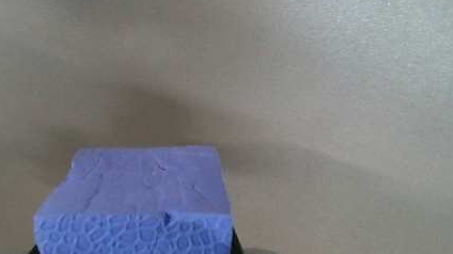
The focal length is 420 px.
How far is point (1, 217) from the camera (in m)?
0.255
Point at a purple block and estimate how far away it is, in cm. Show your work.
Position in the image: (134, 233)
Opposite edges: (35, 237), (231, 237)
Apparent span = 231 − 35 = 196 px
Physical span ≈ 5.4 cm
Distance = focal length × physical span ÷ apparent span = 420 × 5.4 ÷ 196 = 11.6 cm
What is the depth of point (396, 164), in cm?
20.6
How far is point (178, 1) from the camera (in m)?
0.208
